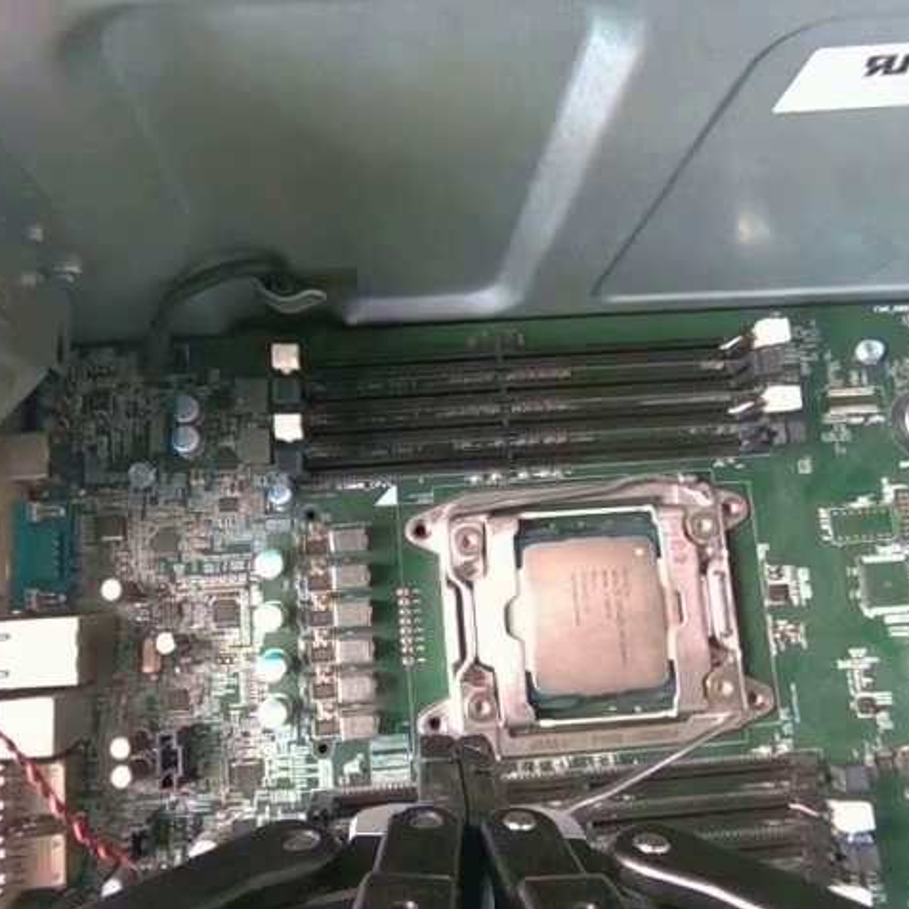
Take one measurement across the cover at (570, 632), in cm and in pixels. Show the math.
Real size ≈ 8.4 cm
Endpoints: (446, 644), (735, 618)
Size in the image = √((735 − 446)² + (644 − 618)²) = 290 px
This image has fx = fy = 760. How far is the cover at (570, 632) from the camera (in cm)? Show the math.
Depth = focal length × real size ÷ size in the image = 760 × 8.4 ÷ 290 = 22.0 cm
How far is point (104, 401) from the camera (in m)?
0.228
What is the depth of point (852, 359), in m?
0.238
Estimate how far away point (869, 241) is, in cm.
20.2
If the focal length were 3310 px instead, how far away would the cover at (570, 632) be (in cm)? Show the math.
Depth = focal length × real size ÷ size in the image = 3310 × 8.4 ÷ 290 = 95.9 cm
